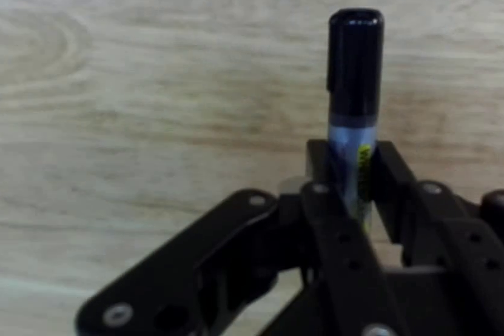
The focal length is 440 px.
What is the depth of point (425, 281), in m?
0.094
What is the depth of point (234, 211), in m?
0.115
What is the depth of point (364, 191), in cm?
16.0
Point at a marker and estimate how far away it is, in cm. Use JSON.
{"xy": [355, 51], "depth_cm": 14.5}
